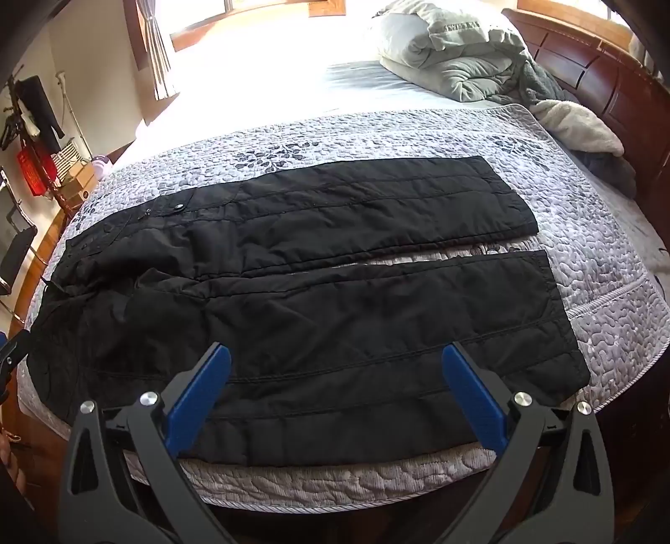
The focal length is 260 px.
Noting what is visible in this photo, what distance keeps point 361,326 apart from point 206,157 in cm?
54.9

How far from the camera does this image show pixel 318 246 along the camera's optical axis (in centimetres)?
30.8

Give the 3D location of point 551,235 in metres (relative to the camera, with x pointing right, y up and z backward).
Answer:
(0.344, 0.065, -0.302)

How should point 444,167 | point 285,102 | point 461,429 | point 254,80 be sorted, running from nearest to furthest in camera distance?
1. point 461,429
2. point 444,167
3. point 285,102
4. point 254,80

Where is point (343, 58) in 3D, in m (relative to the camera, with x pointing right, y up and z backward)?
(0.037, 1.304, -1.134)

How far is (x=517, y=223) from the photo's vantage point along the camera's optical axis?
0.30 m

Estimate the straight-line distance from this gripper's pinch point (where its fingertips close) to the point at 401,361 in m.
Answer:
0.13

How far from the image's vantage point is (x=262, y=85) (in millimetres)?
903

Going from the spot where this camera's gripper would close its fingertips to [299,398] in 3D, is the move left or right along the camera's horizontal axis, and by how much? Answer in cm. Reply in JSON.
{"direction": "left", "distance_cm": 3.7}

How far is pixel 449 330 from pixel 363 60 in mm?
1553

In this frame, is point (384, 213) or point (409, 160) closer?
point (384, 213)

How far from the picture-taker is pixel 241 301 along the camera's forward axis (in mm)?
270

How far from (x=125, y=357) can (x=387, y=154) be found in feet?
1.76

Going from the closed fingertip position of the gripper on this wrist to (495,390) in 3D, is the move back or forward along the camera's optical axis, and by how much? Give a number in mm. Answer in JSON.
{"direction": "back", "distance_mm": 57}

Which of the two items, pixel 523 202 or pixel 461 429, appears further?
pixel 523 202

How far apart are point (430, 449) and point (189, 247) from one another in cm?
36.9

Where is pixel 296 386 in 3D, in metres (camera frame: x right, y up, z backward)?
(-0.039, -0.105, -0.225)

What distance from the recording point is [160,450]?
44mm

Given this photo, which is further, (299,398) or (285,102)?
(285,102)

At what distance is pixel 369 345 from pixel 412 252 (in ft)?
0.42

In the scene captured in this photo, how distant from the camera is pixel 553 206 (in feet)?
1.12

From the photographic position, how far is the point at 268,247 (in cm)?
31.2

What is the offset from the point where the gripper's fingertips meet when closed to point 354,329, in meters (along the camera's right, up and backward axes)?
(0.016, -0.016, -0.122)

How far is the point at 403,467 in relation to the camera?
0.600 feet

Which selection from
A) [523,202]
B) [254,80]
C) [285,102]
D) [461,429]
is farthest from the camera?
[254,80]

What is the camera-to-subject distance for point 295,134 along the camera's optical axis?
544mm

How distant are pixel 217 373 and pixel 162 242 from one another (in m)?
0.29
